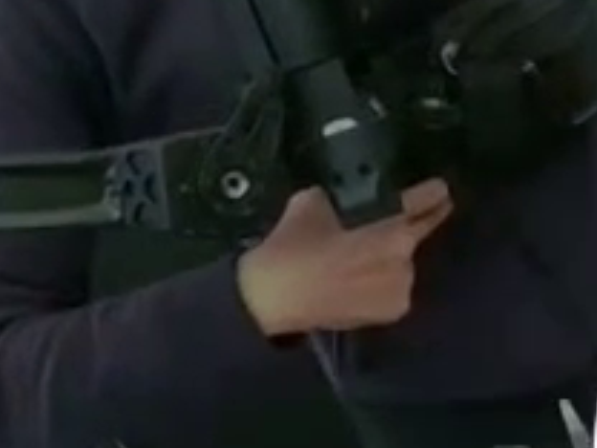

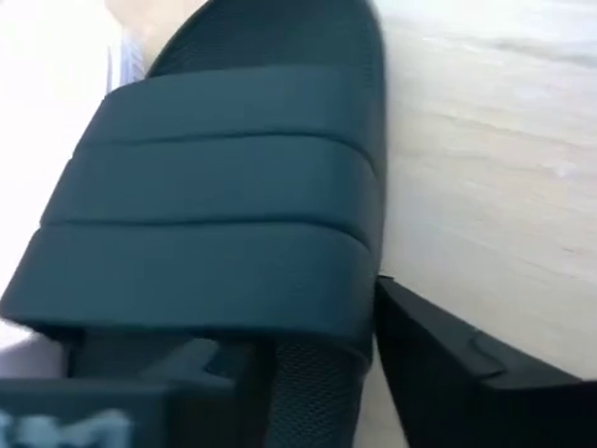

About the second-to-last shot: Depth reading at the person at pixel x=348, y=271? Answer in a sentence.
The depth is 0.496m.
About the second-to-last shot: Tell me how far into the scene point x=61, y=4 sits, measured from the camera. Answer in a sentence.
Point x=61, y=4 sits about 0.643m away.
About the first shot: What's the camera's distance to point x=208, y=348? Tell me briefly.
Depth: 0.532m.
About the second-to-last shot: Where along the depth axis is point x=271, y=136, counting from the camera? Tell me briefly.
Roughly 0.422m from the viewpoint.
